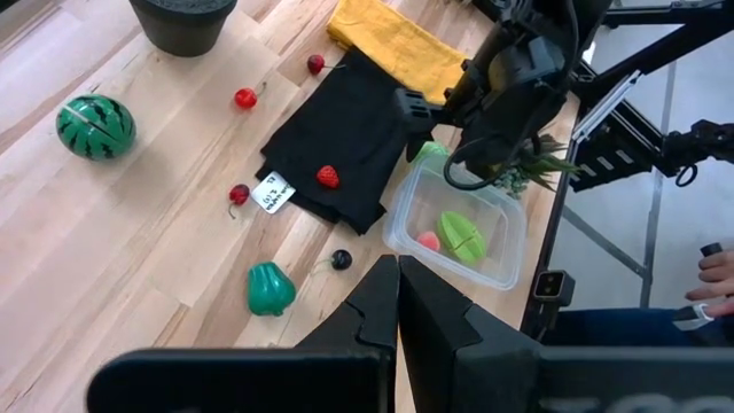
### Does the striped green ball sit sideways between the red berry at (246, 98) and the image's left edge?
Yes.

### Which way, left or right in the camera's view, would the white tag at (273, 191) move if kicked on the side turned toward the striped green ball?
Right.

